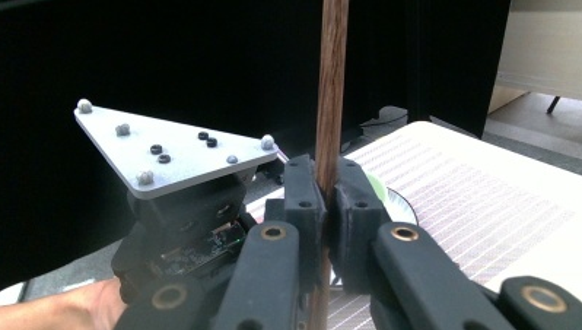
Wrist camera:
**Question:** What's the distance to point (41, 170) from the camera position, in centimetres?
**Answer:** 102.1 centimetres.

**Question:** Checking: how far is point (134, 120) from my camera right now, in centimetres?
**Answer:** 14.0 centimetres.

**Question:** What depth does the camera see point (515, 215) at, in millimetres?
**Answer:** 383 millimetres.

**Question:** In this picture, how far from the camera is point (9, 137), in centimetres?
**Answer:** 93.7 centimetres.

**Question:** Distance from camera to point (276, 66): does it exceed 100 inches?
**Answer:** No.

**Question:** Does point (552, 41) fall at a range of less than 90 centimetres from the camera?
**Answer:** No.

